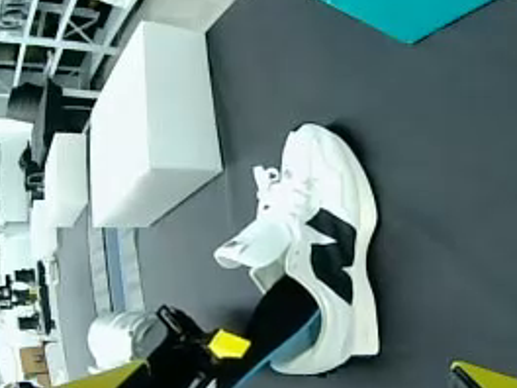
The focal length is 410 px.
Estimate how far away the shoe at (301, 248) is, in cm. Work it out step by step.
True span ≈ 16.3 cm
Edge pixels: (218, 250), (367, 248)
Span in pixels = √((367 − 218)² + (250 − 248)²) = 149 px
Distance from the camera = focal length × true span / span in pixels = 410 × 16.3 / 149 = 44.9 cm
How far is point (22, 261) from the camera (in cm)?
348.4
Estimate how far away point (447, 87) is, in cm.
39.0
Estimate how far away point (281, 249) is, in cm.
41.6
